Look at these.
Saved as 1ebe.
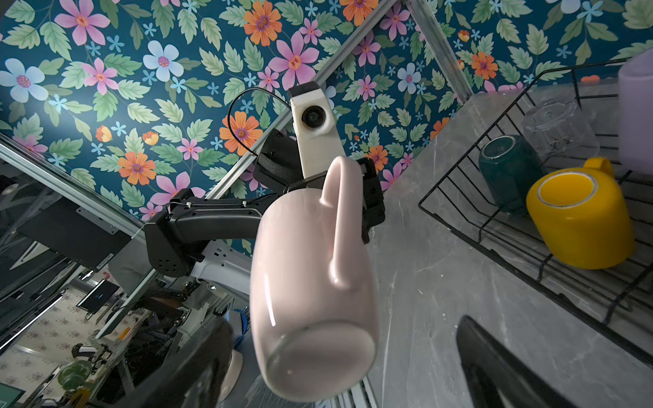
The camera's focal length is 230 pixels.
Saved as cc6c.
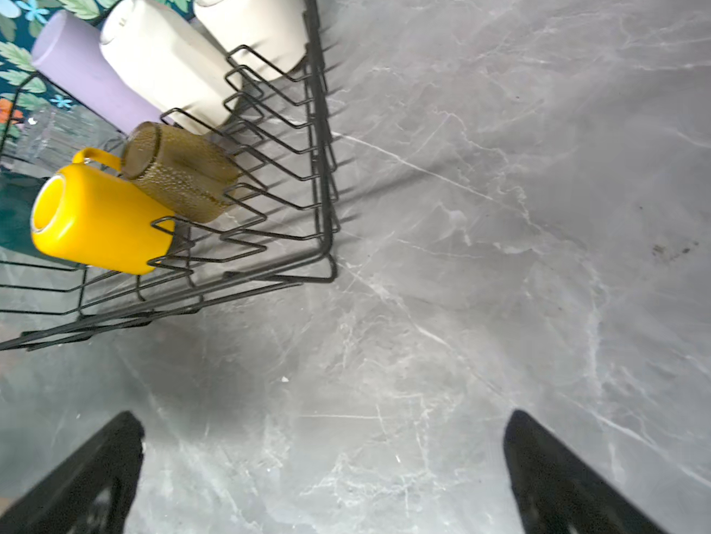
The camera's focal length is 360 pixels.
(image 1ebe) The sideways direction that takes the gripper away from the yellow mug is left.
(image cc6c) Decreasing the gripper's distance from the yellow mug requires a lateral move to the left.
